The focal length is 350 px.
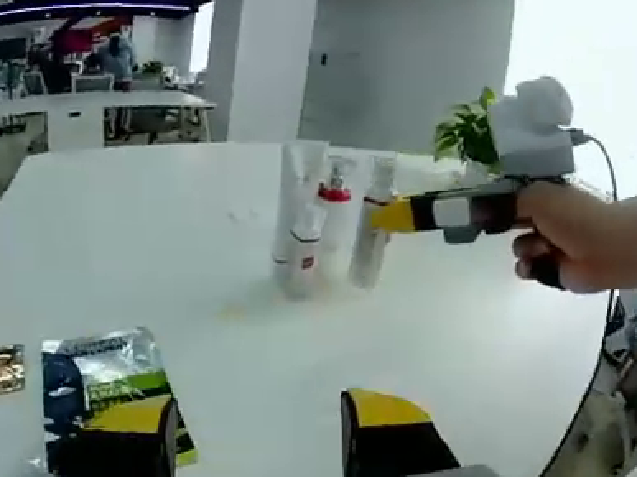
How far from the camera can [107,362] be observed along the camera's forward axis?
0.262m

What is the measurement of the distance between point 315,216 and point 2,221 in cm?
52.9

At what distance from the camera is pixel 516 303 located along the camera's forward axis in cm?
53.6

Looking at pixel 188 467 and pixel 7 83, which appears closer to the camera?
pixel 188 467

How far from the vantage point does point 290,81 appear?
2798 mm

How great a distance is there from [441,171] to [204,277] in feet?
4.026

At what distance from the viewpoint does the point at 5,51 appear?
2953mm

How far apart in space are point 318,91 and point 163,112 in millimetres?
1686

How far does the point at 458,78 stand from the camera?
2.413 m

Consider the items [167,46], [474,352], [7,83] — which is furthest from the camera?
[167,46]

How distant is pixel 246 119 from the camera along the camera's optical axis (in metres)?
2.748

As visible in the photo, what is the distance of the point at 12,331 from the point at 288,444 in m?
0.299

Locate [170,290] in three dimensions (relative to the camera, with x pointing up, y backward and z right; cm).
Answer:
(-6.3, -38.6, -17.5)

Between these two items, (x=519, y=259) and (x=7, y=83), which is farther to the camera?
(x=7, y=83)

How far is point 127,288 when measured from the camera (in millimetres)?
366

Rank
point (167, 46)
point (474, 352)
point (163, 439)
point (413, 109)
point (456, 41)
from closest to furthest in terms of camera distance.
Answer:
1. point (163, 439)
2. point (474, 352)
3. point (456, 41)
4. point (413, 109)
5. point (167, 46)

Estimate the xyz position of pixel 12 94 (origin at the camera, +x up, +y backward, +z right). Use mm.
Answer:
(2065, -3094, -4092)

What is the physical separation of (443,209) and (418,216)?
2.3cm

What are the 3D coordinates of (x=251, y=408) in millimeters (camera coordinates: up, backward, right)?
(-146, -270, -53)

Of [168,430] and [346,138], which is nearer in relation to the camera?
[168,430]

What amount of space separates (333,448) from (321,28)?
4.025m

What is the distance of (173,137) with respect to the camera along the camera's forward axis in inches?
132.84

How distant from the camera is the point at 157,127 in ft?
10.006
